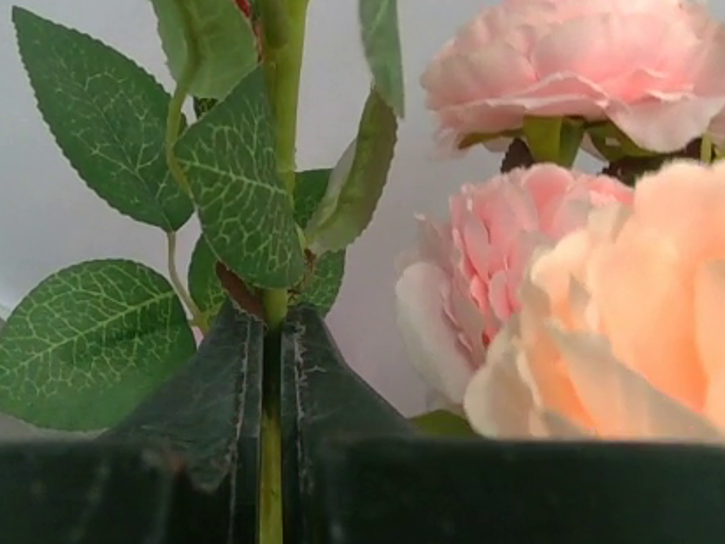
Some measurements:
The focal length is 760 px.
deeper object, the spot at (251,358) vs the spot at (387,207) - The spot at (387,207)
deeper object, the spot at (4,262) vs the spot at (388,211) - The spot at (4,262)
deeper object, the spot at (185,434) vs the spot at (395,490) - The spot at (185,434)
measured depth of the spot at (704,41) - 0.177 m
